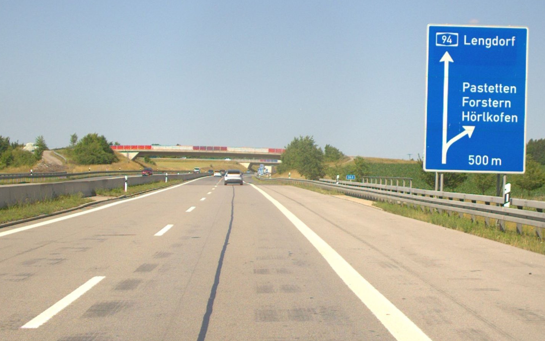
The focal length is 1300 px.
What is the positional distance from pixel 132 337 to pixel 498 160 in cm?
3897

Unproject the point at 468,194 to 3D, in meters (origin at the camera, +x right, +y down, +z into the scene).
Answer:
(5.81, 0.69, 38.70)

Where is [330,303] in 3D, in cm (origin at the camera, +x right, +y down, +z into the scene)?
(68, 155, 1534)

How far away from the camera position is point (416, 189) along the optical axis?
50694mm

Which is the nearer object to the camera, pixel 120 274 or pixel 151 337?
pixel 151 337

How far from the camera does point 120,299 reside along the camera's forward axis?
15.5 meters

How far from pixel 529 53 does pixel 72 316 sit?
3851cm

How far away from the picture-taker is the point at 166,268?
20.4m

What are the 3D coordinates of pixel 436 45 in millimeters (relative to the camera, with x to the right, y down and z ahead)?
(6546, -4933, 51986)

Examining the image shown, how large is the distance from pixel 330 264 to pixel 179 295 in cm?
578

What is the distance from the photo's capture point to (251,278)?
61.7ft

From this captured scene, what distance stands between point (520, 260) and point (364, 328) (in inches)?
414

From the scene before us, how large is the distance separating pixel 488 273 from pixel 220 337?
27.8 ft

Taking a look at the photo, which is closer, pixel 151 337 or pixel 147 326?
pixel 151 337

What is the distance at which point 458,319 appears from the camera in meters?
13.7

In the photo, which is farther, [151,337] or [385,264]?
[385,264]

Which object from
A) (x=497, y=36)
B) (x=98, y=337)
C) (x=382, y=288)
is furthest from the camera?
(x=497, y=36)

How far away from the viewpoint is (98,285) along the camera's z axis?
17.5 metres

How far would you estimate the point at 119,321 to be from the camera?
13.4 m

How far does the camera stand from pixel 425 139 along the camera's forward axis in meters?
50.1

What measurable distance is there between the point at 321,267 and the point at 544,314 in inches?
272

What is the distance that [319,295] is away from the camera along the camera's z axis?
1623cm

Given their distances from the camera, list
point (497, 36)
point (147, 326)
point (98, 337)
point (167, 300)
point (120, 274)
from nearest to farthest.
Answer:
point (98, 337) → point (147, 326) → point (167, 300) → point (120, 274) → point (497, 36)
